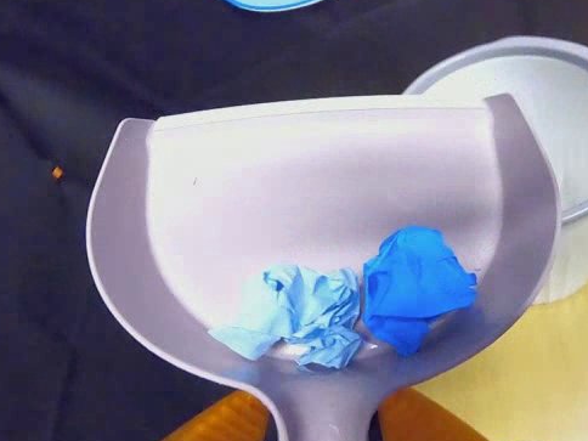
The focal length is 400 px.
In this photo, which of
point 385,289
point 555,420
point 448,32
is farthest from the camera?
point 448,32

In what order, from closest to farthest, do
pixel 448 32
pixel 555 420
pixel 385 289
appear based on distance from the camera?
pixel 385 289 → pixel 555 420 → pixel 448 32

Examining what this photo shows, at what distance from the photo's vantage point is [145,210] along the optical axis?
0.18 meters

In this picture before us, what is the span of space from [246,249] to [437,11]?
0.35 meters

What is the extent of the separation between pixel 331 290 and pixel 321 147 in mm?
75

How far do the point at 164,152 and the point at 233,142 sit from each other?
37 millimetres

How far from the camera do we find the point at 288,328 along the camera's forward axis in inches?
6.02

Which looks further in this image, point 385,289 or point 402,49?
point 402,49

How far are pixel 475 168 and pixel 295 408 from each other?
141mm

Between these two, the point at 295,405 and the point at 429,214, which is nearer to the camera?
the point at 295,405

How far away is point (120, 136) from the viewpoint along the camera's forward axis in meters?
0.17

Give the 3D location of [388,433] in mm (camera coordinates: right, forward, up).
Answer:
(25, 90, -67)

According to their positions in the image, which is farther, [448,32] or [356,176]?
[448,32]

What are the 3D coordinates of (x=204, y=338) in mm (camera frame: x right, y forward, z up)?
(-37, 150, -55)

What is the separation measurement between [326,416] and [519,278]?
93 millimetres

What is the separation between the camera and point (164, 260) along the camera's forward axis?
17.3 cm

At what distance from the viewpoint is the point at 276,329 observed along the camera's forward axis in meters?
0.15

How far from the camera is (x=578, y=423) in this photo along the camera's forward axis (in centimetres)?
23.6

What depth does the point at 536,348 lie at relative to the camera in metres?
0.31

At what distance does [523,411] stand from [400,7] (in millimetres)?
469

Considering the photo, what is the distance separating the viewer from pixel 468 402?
31.5cm

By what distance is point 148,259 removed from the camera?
0.554 ft

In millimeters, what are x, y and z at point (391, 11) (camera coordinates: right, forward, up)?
(96, 337, 245)
